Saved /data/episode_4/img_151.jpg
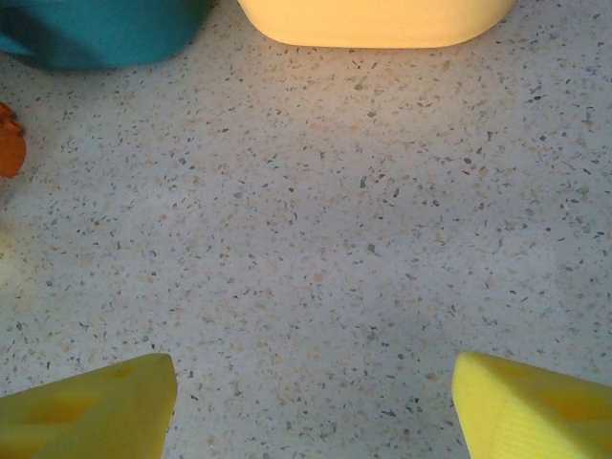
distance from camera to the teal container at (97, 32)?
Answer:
18.5 cm
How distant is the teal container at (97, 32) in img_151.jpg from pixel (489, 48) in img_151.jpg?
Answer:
19.5 cm
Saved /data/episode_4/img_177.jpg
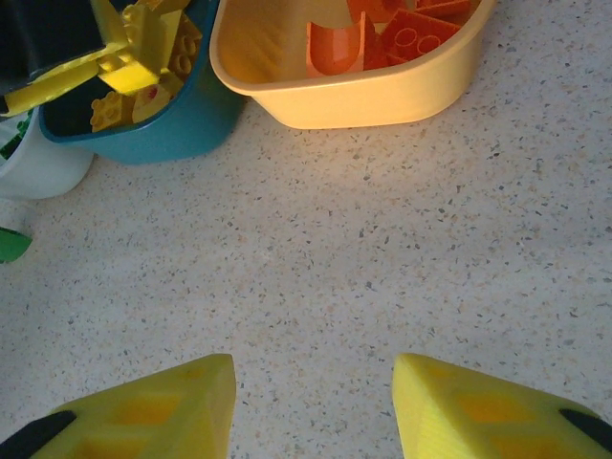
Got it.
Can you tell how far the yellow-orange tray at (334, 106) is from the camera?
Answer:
21.4 cm
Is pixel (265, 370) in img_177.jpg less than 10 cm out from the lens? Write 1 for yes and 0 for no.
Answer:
0
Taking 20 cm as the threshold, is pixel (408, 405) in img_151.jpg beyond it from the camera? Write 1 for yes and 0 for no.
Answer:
0
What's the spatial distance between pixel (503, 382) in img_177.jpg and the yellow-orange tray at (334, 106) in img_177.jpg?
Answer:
17.7 cm
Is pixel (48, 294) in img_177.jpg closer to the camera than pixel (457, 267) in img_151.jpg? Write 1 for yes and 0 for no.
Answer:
0
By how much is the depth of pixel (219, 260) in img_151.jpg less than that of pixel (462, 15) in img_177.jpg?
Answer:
4.4 cm
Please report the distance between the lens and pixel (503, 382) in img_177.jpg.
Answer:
7.2 cm
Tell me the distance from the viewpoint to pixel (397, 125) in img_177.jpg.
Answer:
23.9 cm
